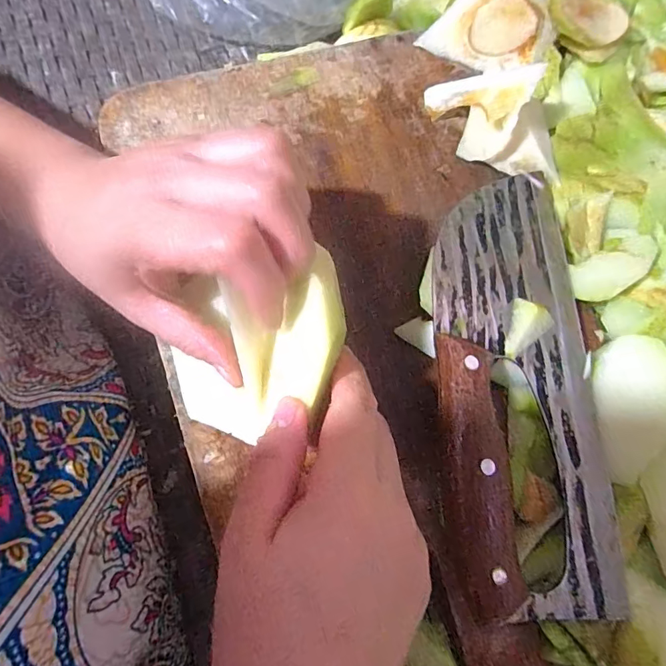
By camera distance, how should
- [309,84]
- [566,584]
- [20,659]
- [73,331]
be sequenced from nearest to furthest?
[20,659] → [566,584] → [73,331] → [309,84]

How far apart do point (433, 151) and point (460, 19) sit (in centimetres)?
9.0

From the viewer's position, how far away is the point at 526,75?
25.4 cm

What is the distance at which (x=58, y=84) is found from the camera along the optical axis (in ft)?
0.987

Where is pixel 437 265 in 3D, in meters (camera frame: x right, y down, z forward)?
(0.055, -0.036, 0.243)

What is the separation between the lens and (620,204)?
0.277 metres

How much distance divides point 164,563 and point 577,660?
0.645 feet

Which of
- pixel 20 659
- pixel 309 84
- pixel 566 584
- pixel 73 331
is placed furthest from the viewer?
pixel 309 84

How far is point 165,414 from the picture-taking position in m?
0.258

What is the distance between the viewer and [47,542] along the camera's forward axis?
0.168m

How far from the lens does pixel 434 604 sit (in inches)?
8.82

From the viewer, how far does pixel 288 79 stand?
0.283m

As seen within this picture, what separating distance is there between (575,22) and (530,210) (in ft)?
0.452

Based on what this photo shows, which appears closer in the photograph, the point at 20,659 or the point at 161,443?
the point at 20,659

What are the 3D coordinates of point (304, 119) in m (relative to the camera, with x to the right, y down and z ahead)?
(-0.017, -0.130, 0.280)

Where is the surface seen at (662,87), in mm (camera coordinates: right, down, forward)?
(221, -165, 309)

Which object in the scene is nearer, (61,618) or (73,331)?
(61,618)

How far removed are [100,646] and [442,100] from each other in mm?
320

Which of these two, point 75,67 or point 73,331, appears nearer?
point 73,331

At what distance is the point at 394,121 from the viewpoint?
0.286 m

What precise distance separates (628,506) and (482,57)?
27.4 cm

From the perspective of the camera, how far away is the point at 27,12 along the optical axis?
0.312 m

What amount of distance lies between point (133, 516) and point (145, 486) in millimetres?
17
